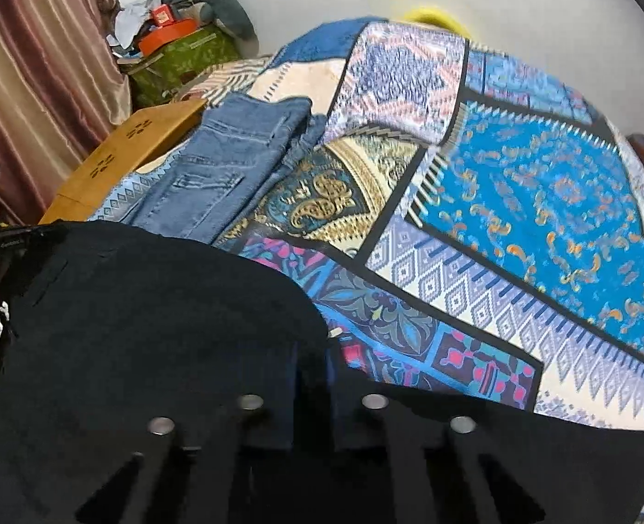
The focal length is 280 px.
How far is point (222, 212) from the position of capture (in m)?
0.225

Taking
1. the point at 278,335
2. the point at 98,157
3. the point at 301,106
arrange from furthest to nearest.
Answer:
the point at 98,157
the point at 301,106
the point at 278,335

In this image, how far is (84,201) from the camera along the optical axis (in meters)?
0.426

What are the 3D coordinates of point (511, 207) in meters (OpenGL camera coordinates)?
(0.140, 0.042, -0.174)

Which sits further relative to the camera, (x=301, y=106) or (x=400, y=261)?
(x=301, y=106)

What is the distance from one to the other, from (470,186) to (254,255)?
156 mm

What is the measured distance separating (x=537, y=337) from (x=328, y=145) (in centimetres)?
21.4

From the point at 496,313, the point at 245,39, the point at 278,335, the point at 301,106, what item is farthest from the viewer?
the point at 245,39

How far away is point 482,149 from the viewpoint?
239mm

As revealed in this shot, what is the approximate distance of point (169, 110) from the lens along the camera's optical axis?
1.852 ft

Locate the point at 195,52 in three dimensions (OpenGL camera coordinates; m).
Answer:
(-0.576, 1.006, -0.983)

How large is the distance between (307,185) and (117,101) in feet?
5.222

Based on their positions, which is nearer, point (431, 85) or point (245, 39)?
point (431, 85)

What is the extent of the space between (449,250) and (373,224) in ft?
0.159

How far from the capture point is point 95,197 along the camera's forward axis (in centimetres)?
42.1

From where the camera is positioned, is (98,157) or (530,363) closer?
(530,363)

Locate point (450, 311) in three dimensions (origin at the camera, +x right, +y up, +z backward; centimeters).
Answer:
(7.0, -2.6, -14.2)

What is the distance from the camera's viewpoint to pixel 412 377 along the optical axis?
120mm

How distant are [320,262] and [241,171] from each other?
0.569ft

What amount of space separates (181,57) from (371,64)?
1.140m

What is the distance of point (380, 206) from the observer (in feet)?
0.556

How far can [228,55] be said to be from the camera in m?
1.162

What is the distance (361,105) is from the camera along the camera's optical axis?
31.3 centimetres
